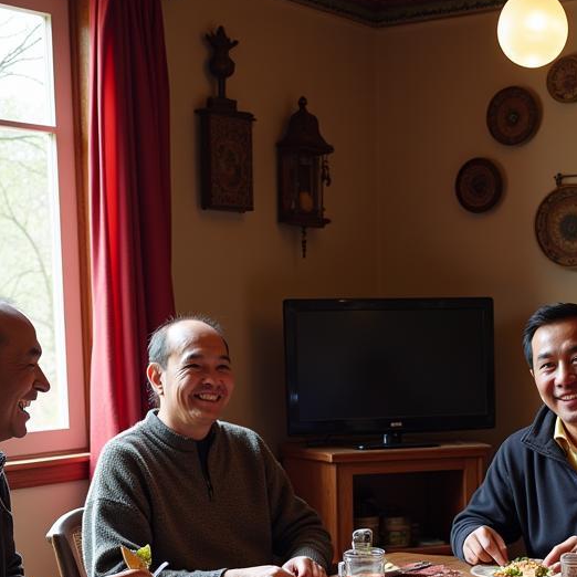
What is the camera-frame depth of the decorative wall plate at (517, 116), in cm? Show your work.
Edges: (513, 85), (513, 147)
Real span across the view: about 24.6 cm
Apparent span = 147 - 85 = 62 px
Focal length: about 1230 px
Distance from the camera = focal length * real span / apparent span = 1230 * 24.6 / 62 = 488.0 cm
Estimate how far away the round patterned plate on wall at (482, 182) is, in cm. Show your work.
Edges: (478, 156), (478, 215)
Real span across the view: about 24.0 cm
Apparent span = 215 - 156 = 59 px
Distance from the camera = focal length * real span / apparent span = 1230 * 24.0 / 59 = 500.3 cm
